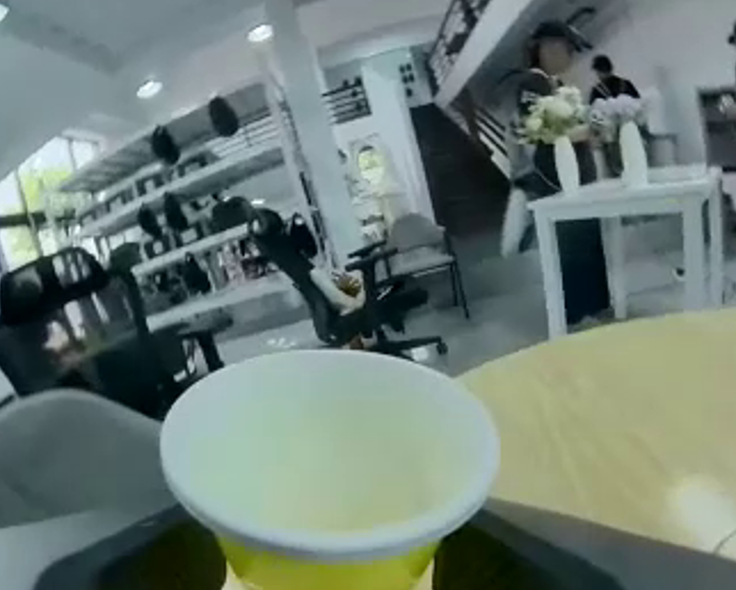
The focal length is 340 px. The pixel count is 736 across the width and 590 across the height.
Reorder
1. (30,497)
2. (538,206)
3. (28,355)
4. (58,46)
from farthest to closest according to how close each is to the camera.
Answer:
(58,46) > (538,206) > (28,355) > (30,497)

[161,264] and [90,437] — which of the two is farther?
[161,264]

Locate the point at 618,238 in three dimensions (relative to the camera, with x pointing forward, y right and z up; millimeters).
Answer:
(1666, 1334, 312)

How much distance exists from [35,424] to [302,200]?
1.866 m

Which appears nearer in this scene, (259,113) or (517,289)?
(259,113)

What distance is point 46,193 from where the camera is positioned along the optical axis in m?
2.027

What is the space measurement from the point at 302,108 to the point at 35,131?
2.843 m

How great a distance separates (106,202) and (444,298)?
2.803 metres

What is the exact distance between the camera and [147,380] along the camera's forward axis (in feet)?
3.057

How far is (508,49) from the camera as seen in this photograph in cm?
422.9

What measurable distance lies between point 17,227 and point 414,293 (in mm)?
7173

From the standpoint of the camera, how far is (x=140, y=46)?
7.449 feet

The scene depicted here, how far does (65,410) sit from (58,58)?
9.779 ft

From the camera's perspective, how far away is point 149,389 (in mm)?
932

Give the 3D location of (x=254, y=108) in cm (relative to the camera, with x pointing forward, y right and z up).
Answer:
(226.5, -78.1, 134.9)

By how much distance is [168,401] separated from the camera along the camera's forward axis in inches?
38.14

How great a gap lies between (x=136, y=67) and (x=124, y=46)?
0.771 feet

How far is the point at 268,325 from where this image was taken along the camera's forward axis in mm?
2909

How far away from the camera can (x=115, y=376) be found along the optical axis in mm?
874

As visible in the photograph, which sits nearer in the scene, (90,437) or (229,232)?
(90,437)

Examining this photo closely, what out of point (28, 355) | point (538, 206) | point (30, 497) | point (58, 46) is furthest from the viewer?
point (58, 46)

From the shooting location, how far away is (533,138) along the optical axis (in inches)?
46.91

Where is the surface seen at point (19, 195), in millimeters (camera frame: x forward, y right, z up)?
(4547, -6388, 2018)
